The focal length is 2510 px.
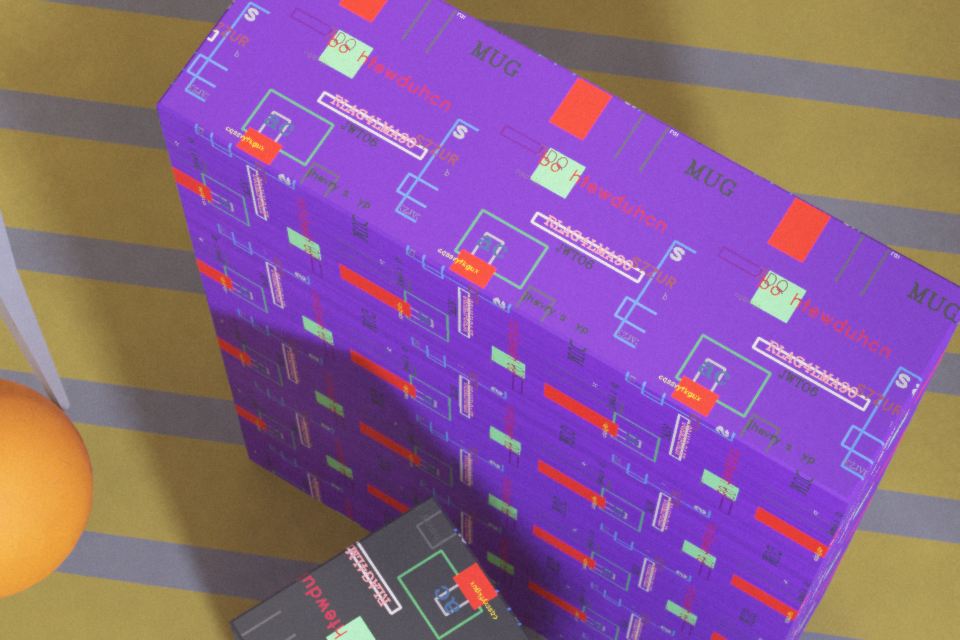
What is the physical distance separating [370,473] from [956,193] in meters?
0.254

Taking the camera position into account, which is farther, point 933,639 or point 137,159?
point 137,159

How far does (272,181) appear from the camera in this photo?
2.001ft

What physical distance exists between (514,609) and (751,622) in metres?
0.154

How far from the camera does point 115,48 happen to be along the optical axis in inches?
36.44

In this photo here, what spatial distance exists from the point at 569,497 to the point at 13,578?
0.168 metres

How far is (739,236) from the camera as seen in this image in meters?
0.598

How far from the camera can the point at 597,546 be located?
718 mm

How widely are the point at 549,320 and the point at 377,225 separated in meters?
0.048

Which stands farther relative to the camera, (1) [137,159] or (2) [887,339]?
(1) [137,159]

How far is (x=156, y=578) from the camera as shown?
85.2 centimetres

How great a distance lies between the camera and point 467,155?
1.986ft

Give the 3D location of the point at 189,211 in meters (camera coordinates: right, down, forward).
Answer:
(-0.077, -0.029, 0.668)

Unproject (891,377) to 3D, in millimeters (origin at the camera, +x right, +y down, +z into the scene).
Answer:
(96, 13, 585)

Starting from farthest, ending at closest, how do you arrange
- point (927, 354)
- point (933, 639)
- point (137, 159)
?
1. point (137, 159)
2. point (933, 639)
3. point (927, 354)

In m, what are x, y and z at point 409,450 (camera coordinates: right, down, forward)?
(-0.021, 0.039, 0.744)

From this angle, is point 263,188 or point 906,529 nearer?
point 263,188

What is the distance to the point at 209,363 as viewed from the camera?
0.880 meters

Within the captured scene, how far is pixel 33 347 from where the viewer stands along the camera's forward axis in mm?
733

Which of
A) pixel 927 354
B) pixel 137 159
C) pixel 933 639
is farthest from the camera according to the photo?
pixel 137 159

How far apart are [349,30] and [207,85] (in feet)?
0.123

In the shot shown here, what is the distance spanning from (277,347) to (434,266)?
5.66 inches

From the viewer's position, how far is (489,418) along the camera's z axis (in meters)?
0.673
